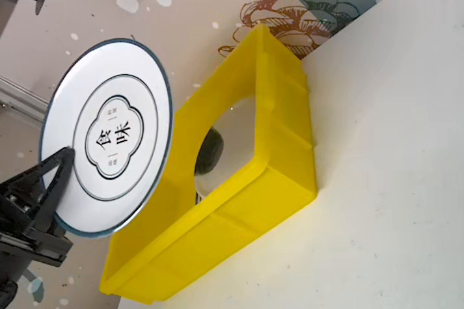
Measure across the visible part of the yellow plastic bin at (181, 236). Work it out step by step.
Actual span ≈ 38.3 cm
Edge pixels: (117, 294), (307, 88)
Span in the image = √((307 - 117)² + (294 - 88)²) = 280 px
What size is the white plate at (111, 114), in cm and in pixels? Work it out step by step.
Actual span ≈ 18.7 cm
Edge pixels: (88, 236), (123, 40)
Span in the image = √((123 - 88)² + (236 - 40)²) = 199 px
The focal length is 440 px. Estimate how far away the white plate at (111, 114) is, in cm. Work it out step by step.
Distance = focal length × actual span / span in the image = 440 × 18.7 / 199 = 41.3 cm
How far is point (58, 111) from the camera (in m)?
0.464
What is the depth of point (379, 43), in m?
0.532
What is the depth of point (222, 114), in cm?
65.4
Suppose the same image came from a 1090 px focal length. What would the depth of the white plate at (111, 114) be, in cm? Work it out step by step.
Distance = focal length × actual span / span in the image = 1090 × 18.7 / 199 = 102.4 cm
